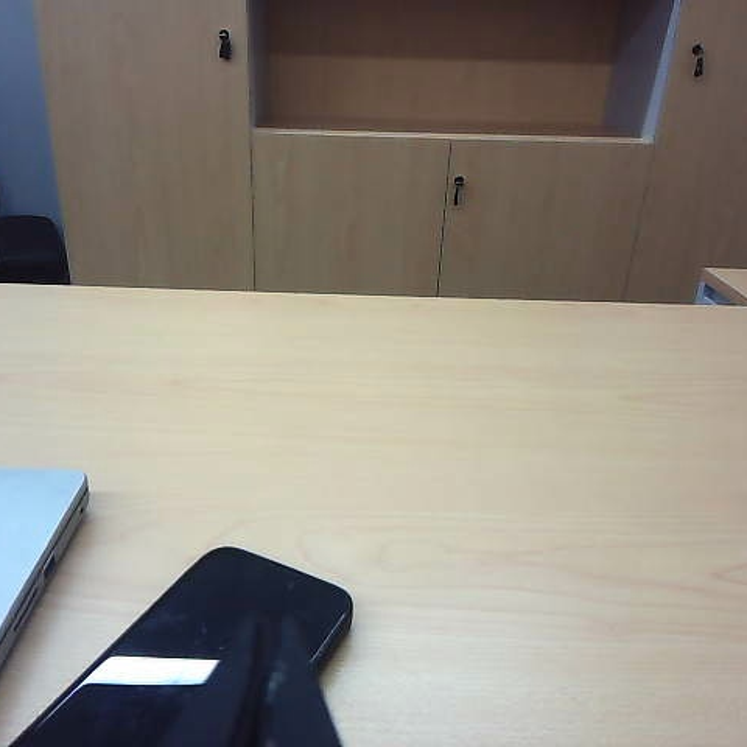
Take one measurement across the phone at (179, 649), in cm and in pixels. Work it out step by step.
Physical span ≈ 12.6 cm
Edges: (37, 717), (324, 581)
Apparent span = √((324 − 37)² + (717 − 581)²) = 318 px
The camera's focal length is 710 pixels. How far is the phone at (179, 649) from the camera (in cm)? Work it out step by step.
Depth = focal length × physical span ÷ apparent span = 710 × 12.6 ÷ 318 = 28.1 cm
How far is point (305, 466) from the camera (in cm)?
44.0
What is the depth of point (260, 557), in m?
0.34
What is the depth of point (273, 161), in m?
1.80
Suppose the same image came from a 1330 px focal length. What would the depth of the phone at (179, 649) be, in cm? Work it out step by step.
Depth = focal length × physical span ÷ apparent span = 1330 × 12.6 ÷ 318 = 52.7 cm
